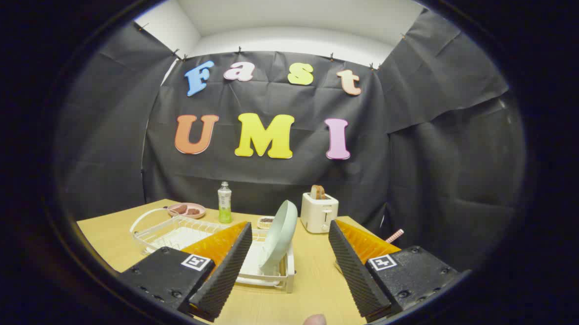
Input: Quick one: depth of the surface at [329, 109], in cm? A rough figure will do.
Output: around 91 centimeters
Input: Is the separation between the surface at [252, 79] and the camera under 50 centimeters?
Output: no
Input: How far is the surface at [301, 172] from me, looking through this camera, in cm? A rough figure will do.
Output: around 89 centimeters
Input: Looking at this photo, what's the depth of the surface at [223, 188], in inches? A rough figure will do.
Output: around 25 inches
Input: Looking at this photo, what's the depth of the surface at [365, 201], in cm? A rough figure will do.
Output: around 89 centimeters
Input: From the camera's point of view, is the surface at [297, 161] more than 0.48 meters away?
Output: yes
